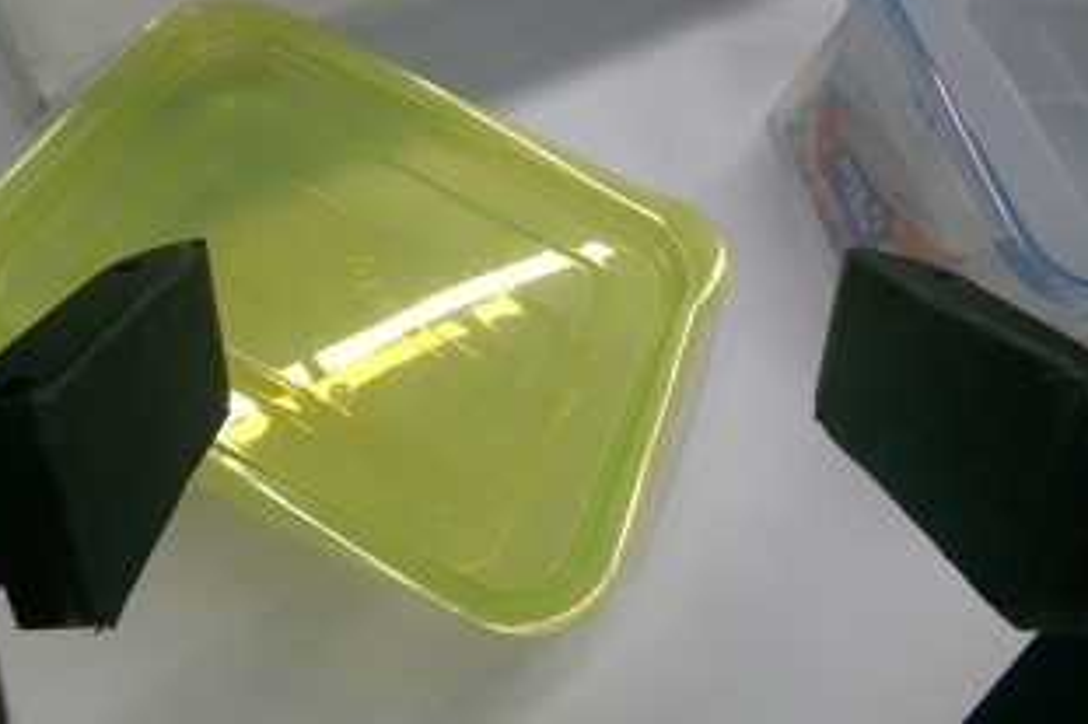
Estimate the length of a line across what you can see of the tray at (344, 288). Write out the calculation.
Real span ≈ 14.8 cm
Opposite edges: (31, 147), (654, 450)
Span in pixels = sqrt((654 - 31)^2 + (450 - 147)^2) = 693 px
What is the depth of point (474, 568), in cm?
19.0
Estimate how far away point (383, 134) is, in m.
0.191
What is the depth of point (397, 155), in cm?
19.2
